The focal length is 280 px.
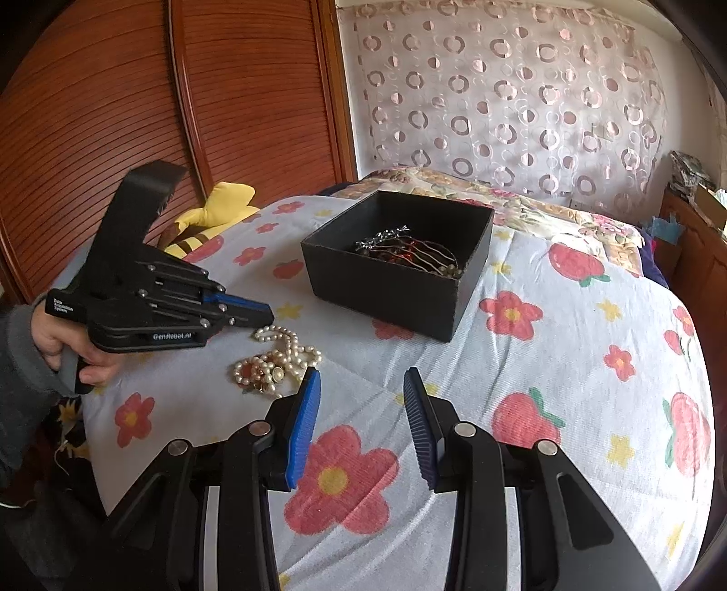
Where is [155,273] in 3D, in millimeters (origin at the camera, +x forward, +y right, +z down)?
(165, -154, -24)

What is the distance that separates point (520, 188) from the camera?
5.364 ft

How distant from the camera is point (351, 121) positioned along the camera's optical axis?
1.958m

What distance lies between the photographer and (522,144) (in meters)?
1.424

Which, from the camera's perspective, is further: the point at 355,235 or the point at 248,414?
the point at 355,235

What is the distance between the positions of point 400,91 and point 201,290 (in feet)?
7.086

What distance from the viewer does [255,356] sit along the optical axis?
0.203 meters

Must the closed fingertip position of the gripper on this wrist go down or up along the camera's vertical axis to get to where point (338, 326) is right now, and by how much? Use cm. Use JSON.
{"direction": "up", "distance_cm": 2.1}

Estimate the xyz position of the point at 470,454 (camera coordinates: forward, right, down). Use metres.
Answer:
(0.066, 0.030, 0.041)

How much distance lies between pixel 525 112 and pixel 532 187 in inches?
21.41

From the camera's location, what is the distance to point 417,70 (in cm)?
143.3

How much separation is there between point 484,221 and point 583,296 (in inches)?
4.90

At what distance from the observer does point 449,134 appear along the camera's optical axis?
1669 mm

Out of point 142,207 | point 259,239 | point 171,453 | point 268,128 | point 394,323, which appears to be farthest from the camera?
point 268,128

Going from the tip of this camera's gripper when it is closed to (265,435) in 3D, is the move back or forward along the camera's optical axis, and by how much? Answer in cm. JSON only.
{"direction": "back", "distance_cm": 5.8}

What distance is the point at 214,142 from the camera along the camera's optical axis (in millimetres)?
712

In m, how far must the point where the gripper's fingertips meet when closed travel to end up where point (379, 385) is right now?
0.050

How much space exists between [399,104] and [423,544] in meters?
2.291

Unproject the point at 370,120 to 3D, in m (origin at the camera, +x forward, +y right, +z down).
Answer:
(1.891, 0.064, -1.495)

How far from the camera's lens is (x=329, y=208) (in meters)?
0.413

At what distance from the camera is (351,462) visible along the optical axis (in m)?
0.139

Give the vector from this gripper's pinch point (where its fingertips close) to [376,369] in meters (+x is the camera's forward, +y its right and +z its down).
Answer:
(0.056, 0.009, 0.006)

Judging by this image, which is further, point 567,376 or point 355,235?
point 355,235

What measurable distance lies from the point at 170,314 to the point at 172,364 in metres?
0.089

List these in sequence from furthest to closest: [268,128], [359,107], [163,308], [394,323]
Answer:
[359,107], [268,128], [394,323], [163,308]

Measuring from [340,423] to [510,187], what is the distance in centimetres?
207.5

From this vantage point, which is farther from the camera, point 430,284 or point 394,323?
point 394,323
